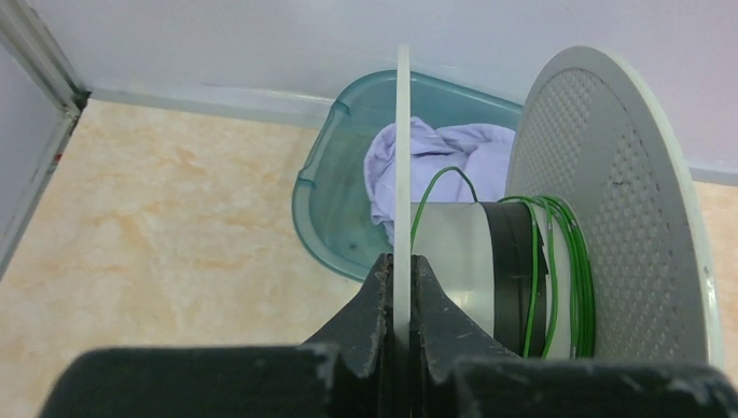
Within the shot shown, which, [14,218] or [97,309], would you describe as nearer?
[97,309]

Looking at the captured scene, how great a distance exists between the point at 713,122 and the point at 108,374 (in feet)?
2.256

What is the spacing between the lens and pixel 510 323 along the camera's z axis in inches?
5.71

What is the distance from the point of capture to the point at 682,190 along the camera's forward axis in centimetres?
9.7

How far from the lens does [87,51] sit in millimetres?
552

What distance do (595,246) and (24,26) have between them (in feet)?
1.943

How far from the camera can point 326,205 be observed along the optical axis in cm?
50.5

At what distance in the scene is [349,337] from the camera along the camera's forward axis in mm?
84

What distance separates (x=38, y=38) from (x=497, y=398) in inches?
25.22

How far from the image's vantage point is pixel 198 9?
48.5 centimetres

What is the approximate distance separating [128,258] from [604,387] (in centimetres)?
52.5

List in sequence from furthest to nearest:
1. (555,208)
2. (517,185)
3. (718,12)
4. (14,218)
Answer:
1. (14,218)
2. (718,12)
3. (517,185)
4. (555,208)

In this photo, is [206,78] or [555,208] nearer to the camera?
[555,208]

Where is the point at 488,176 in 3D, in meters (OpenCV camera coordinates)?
(0.117, -0.032, 0.448)

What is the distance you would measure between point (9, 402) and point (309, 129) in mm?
386

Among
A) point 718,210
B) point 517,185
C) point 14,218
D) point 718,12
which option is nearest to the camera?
point 517,185

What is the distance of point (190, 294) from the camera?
474 millimetres

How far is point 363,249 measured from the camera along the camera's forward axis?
507 millimetres

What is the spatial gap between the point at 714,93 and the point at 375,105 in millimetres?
392

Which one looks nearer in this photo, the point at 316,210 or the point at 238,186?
the point at 316,210

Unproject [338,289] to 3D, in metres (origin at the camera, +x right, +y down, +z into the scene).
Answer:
(-0.030, 0.083, 0.486)

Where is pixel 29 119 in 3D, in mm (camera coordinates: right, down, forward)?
(-382, -102, 550)

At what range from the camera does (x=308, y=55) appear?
53.2cm
